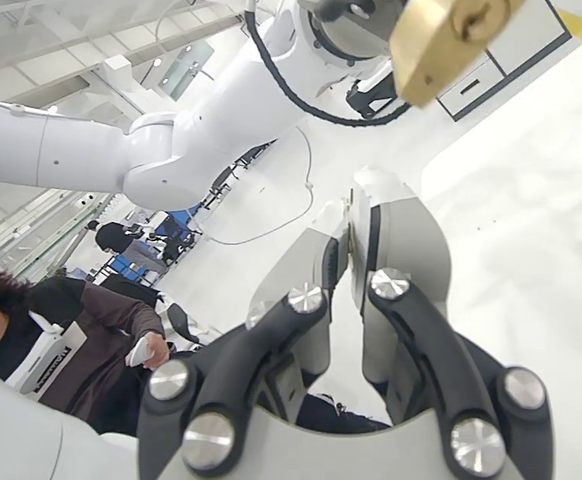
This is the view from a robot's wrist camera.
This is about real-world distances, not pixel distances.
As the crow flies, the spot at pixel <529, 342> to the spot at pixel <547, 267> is 63 millimeters.
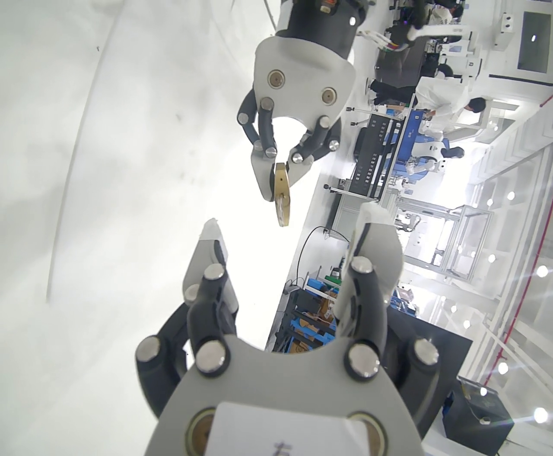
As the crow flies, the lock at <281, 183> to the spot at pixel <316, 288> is 3377 millimeters.
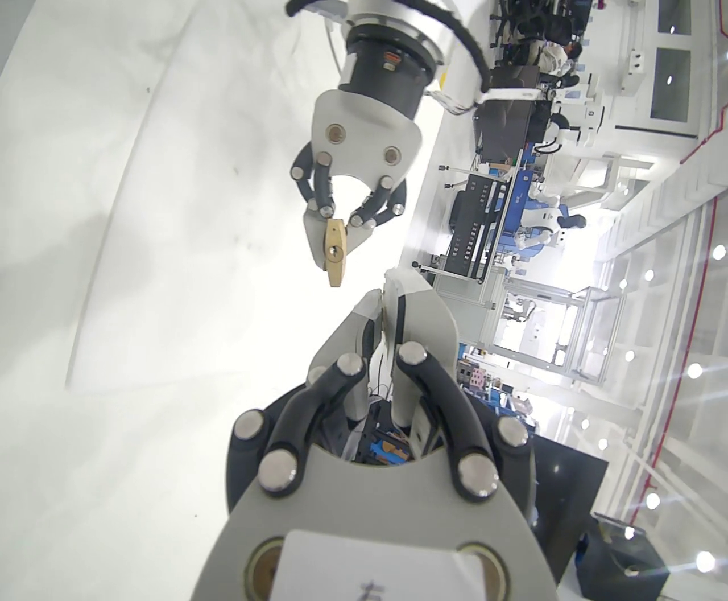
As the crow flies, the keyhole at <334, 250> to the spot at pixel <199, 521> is 382 millimeters.
